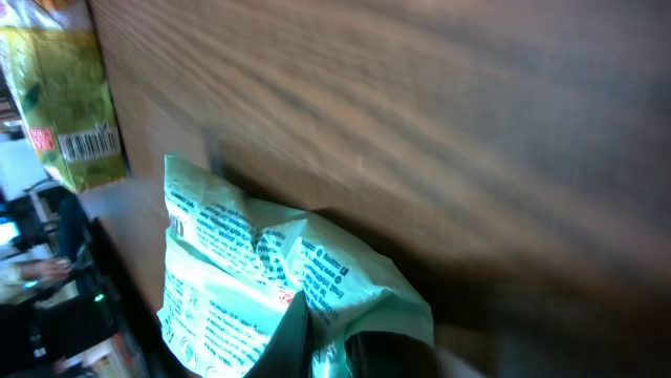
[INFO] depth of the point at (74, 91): 22.9 centimeters.
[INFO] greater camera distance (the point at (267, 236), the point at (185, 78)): The point at (185, 78).
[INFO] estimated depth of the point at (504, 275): 7.0 centimeters.
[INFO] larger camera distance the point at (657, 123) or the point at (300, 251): The point at (300, 251).
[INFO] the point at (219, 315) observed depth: 12.2 centimeters.
